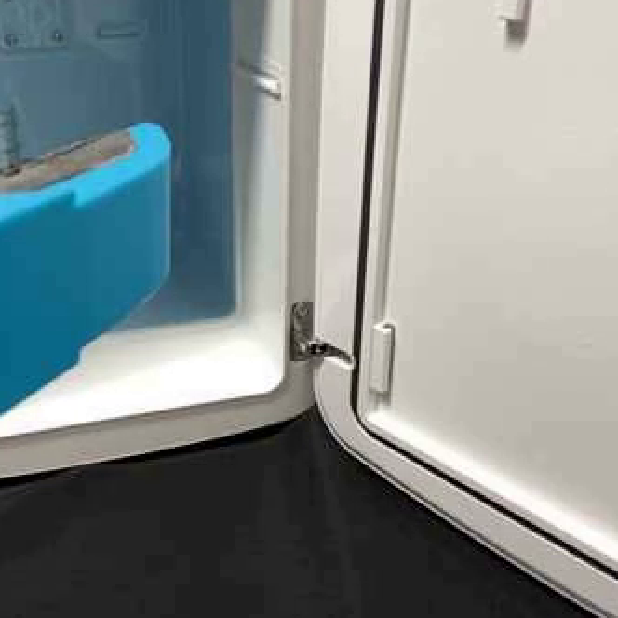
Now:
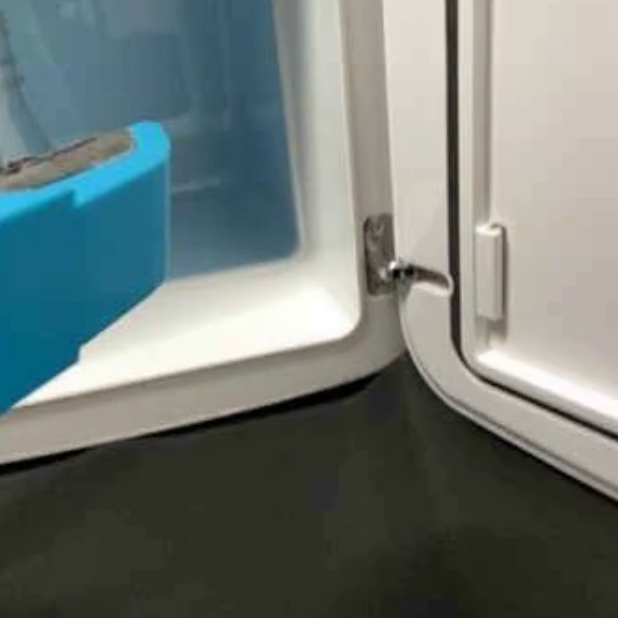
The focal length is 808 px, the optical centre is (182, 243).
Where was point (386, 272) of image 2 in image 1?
[305, 346]
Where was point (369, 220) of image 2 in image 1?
[296, 304]
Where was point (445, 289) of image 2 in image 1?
[349, 365]
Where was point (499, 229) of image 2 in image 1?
[390, 328]
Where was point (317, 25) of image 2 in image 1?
[267, 153]
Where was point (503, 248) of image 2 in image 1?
[392, 342]
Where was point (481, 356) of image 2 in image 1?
[371, 417]
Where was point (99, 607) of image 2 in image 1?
[75, 599]
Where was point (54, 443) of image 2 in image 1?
[31, 465]
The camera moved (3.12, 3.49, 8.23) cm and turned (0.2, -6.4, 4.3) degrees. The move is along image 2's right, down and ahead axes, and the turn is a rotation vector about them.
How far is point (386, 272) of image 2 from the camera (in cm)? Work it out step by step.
In image 1: (305, 346)
Lens distortion: small
Without the rotation = (305, 346) rotated by (-0.2, 6.4, -4.3) degrees = (407, 338)
Parallax in y = 338 - 272 = 66 px
Pixels from centre = 338 - 243 = 95 px
Depth = (focal length * move down - pixels from centre * move ahead) / parallax = (808 * 3.49 - 95 * 8.23) / 66 = (2819.92 - 781.85) / 66 = 2038.07 / 66 = 30.9 cm
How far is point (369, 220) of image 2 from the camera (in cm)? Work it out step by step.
In image 1: (296, 304)
Lens distortion: small
Without the rotation = (296, 304) rotated by (-0.2, 6.4, -4.3) degrees = (394, 296)
Parallax in y = 296 - 220 = 76 px
Pixels from centre = 296 - 243 = 53 px
Depth = (focal length * move down - pixels from centre * move ahead) / parallax = (808 * 3.49 - 53 * 8.23) / 76 = (2819.92 - 436.19) / 76 = 2383.73 / 76 = 31.4 cm
